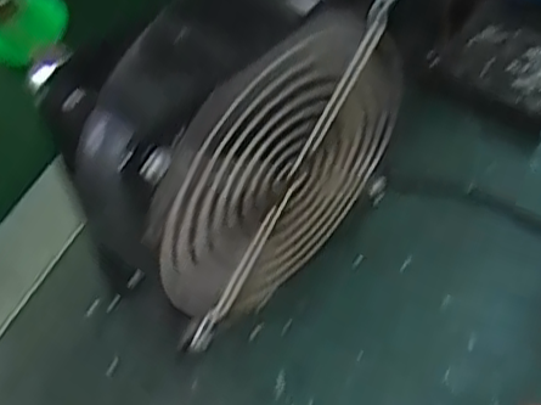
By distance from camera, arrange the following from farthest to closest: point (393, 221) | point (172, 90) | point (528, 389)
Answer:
point (393, 221) > point (528, 389) > point (172, 90)

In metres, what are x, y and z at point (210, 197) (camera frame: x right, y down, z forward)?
(-0.022, -0.002, 0.299)

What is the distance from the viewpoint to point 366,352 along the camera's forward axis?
1.216 feet

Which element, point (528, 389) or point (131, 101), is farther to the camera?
point (528, 389)

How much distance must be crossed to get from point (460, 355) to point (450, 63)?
5.84 inches

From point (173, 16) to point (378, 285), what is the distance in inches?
6.66

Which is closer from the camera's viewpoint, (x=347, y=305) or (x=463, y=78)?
(x=347, y=305)

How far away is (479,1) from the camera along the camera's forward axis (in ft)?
1.370

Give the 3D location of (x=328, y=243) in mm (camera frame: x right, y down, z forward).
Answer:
(28, 20, 399)

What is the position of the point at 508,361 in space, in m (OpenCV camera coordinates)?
(0.107, 0.071, 0.369)

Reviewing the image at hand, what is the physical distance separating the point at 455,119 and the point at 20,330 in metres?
0.244

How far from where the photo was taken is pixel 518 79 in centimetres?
43.5

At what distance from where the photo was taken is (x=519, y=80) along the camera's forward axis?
17.15 inches

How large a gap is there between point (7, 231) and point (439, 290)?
0.205 m

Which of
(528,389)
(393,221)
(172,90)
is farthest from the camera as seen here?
(393,221)

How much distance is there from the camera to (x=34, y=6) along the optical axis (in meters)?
0.461

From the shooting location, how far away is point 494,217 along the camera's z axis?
1.315ft

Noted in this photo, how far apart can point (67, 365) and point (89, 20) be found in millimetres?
464

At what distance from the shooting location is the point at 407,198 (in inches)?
16.32

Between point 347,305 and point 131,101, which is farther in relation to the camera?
point 347,305

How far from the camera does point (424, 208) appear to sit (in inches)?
16.09

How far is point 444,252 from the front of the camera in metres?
0.398

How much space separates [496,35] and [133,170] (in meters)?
0.251
